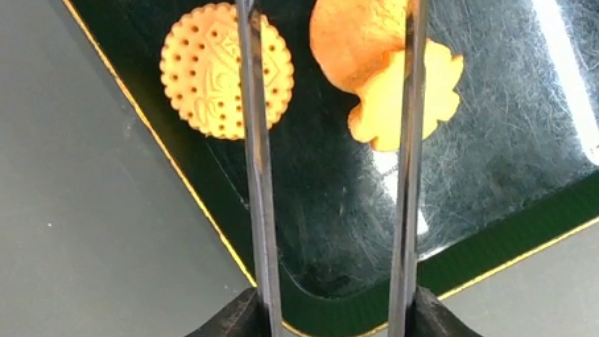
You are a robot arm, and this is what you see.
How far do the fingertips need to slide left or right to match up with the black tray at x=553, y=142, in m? 0.089 m to the right or so.
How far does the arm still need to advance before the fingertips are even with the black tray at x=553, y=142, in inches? The black tray at x=553, y=142: 3.3 in.
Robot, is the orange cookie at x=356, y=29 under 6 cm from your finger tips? no
